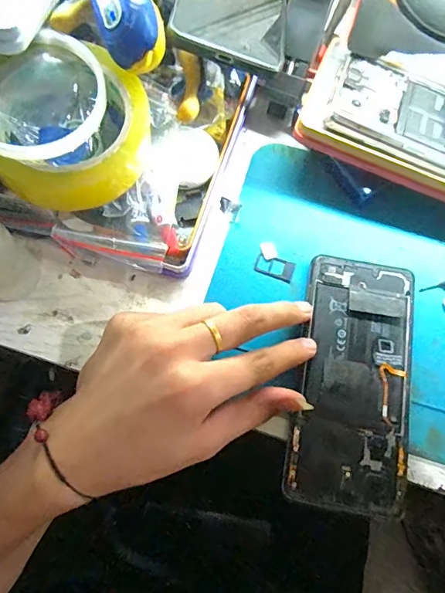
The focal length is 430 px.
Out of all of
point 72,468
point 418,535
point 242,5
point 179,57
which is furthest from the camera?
point 418,535

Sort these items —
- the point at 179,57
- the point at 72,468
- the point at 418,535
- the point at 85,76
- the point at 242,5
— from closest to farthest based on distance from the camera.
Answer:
the point at 72,468 → the point at 85,76 → the point at 242,5 → the point at 179,57 → the point at 418,535

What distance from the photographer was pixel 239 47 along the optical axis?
0.315m

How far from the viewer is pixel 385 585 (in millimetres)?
1016

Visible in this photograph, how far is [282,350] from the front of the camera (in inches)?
10.39

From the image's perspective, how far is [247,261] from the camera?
1.027 ft

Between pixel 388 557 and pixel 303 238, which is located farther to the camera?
pixel 388 557

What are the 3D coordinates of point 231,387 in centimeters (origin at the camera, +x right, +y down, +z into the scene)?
(0.5, 4.9, 23.7)

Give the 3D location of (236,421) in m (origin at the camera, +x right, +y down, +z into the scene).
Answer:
(0.008, 0.072, 0.251)

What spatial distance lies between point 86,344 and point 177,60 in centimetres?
22.6

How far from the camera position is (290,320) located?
10.77 inches

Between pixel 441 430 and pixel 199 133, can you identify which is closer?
pixel 441 430

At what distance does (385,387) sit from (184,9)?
27.3 centimetres

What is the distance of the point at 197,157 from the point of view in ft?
1.054

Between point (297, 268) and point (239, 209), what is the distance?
6.1 cm

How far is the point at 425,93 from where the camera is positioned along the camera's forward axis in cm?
33.1

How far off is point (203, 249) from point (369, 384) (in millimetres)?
145

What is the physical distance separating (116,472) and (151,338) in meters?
0.079

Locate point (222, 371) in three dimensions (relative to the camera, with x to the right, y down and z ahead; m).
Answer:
(0.000, 0.040, 0.232)

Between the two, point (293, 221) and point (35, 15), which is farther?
point (293, 221)

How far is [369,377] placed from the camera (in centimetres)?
28.0

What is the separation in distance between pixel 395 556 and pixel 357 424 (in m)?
0.978

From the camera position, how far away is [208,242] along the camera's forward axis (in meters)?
0.317
